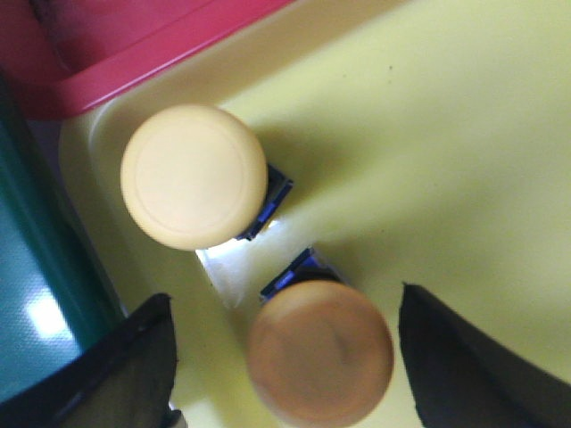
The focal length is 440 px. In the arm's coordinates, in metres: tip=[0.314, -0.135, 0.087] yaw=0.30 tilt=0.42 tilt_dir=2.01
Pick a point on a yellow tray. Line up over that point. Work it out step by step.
Yellow tray: at (413, 116)
Spot straight below the gripper: (293, 324)
Gap right in the picture ≈ 0.048 m
Gap up in the picture ≈ 0.071 m
Picture right, in the arm's axes = (cos(yaw), sin(yaw)) = (cos(0.30), sin(0.30)) = (0.955, 0.296)
Picture up, in the arm's axes = (-sin(yaw), cos(yaw)) = (-0.296, 0.955)
Move = gap right · picture right + gap up · picture up = 0.048 · (0.955, 0.296) + 0.071 · (-0.296, 0.955) = (0.025, 0.082) m
New position = tip + move = (0.314, -0.135) + (0.025, 0.082) = (0.339, -0.053) m
Length of the move = √(0.025² + 0.082²) = 0.086 m
Lined up before moving (within 0.02 m)? 0.086 ≥ 0.02, so no
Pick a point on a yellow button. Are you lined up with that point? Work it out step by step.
Yellow button: at (194, 168)
Spot straight below the gripper: (293, 324)
Gap right in the picture ≈ -0.024 m
Gap up in the picture ≈ 0.041 m
Picture right, in the arm's axes = (cos(yaw), sin(yaw)) = (cos(0.30), sin(0.30)) = (0.955, 0.296)
Picture up, in the arm's axes = (-sin(yaw), cos(yaw)) = (-0.296, 0.955)
Move = gap right · picture right + gap up · picture up = -0.024 · (0.955, 0.296) + 0.041 · (-0.296, 0.955) = (-0.035, 0.032) m
New position = tip + move = (0.314, -0.135) + (-0.035, 0.032) = (0.279, -0.103) m
Length of the move = √((-0.035)² + 0.032²) = 0.047 m
Lined up (within 0.02 m)? 0.047 ≥ 0.02, so no
